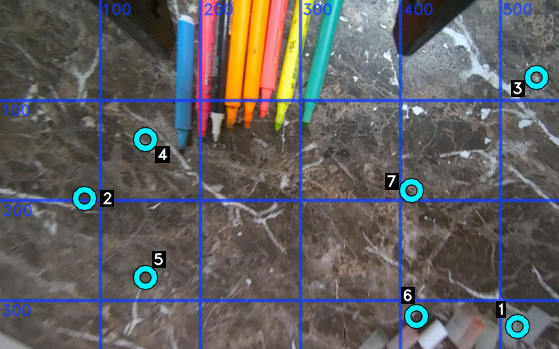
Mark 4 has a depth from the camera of 10.1in.
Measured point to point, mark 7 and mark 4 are 11.4in apart.
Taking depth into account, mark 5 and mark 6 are 12.9in apart.
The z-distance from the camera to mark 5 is 11.4in.
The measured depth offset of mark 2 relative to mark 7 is 1.6in.
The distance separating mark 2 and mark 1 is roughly 20.4in.
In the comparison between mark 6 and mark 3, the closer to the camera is mark 3.
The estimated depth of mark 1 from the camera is 9.9in.
